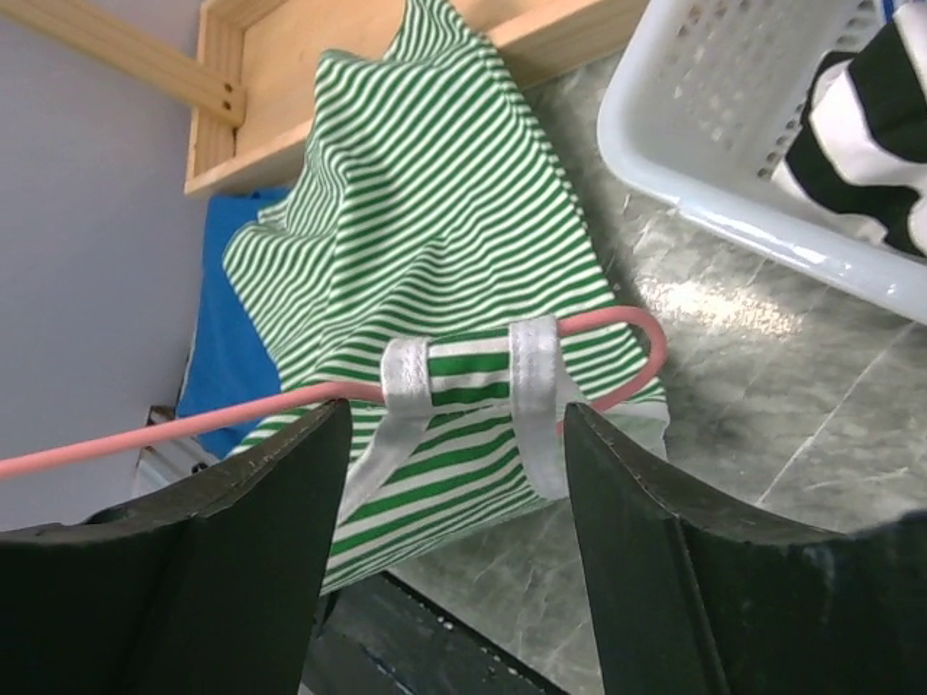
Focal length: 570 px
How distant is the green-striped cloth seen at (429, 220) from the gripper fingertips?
about 31.0cm
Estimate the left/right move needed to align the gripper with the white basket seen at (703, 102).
right: 11.9cm
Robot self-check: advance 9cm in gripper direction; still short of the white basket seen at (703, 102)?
yes
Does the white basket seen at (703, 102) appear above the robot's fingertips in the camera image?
yes
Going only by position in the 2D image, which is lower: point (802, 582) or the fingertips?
point (802, 582)
